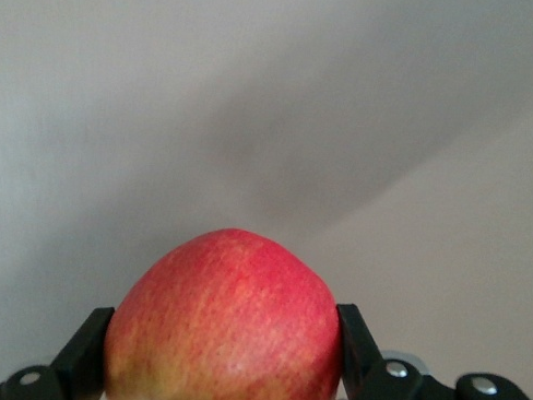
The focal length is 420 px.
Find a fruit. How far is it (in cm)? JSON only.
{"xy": [225, 336], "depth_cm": 11.4}
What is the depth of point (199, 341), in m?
0.113
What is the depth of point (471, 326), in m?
0.282
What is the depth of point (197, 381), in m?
0.109
